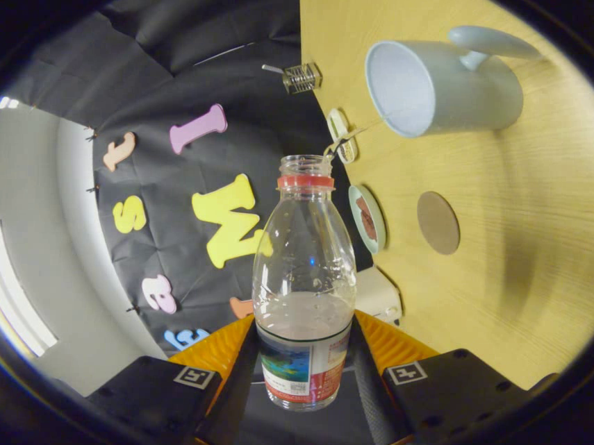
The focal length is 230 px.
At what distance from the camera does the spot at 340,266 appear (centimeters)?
Maybe 10.9 centimeters.

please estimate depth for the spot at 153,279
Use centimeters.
About 100.0 centimeters from the camera.

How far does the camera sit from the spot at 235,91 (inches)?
31.6 inches from the camera.

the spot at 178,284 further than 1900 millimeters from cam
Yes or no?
No.

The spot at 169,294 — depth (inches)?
Roughly 39.1 inches.

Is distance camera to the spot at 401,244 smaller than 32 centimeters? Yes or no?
No.

